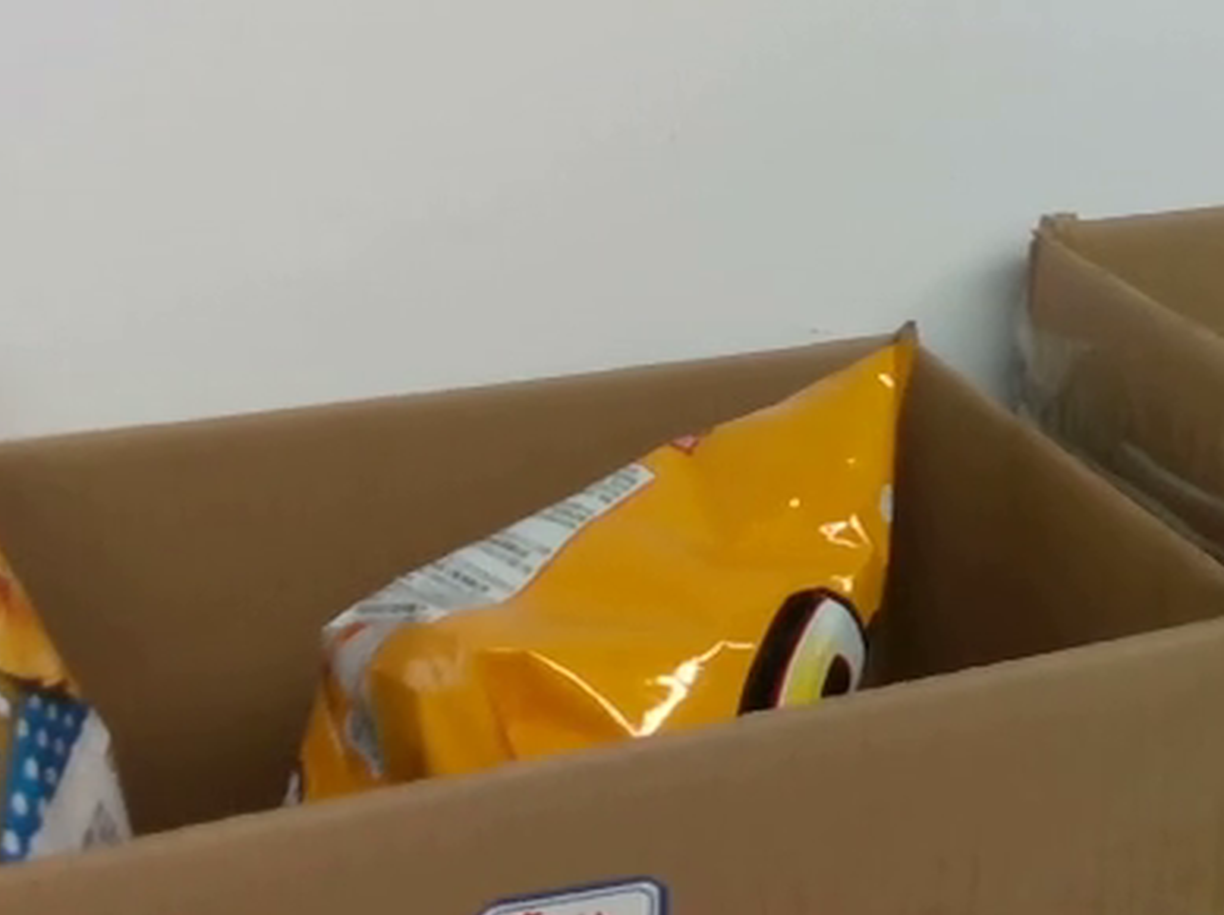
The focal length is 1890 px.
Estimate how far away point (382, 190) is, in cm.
53.5
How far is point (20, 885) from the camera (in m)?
0.320
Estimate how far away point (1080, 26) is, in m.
0.593
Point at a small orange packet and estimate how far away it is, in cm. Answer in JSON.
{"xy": [700, 589], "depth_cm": 48.3}
